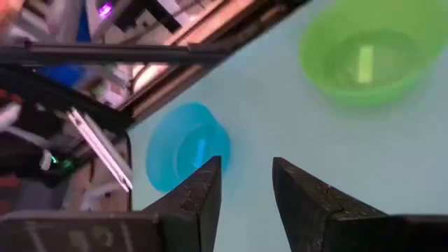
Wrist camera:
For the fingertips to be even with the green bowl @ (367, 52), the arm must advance 16.0 centimeters.
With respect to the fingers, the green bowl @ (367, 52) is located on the right.
